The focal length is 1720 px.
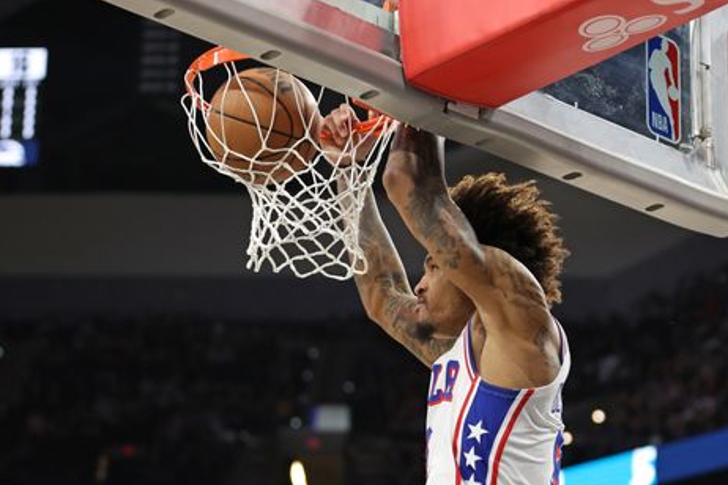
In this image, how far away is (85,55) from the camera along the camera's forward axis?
1994 cm

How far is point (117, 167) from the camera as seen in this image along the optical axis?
23362mm

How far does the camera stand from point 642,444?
1990cm

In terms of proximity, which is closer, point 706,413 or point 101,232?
point 706,413

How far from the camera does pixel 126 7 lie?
3584 millimetres

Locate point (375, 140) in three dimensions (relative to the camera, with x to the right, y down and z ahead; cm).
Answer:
(3, -26, 443)

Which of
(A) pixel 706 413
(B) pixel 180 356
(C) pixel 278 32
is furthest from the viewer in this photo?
(B) pixel 180 356

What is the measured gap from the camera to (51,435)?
23.3m

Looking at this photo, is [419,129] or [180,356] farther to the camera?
[180,356]

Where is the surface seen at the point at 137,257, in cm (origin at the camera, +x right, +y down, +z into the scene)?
(-344, 23, 2631)

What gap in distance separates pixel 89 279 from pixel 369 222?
71.2 feet

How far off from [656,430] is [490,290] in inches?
662

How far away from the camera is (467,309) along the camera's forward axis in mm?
4193

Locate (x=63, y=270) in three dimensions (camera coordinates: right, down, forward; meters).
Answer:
(-4.53, 0.42, 26.13)

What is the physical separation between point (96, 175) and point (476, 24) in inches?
789

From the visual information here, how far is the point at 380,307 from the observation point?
4.54m

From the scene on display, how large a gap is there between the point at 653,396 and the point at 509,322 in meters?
17.7

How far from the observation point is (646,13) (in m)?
3.73

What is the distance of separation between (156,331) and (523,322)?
70.2 feet

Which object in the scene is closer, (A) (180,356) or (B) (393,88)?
(B) (393,88)

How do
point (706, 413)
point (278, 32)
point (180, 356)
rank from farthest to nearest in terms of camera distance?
point (180, 356)
point (706, 413)
point (278, 32)

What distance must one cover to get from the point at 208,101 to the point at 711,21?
1342 millimetres

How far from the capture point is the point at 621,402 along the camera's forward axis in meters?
21.3
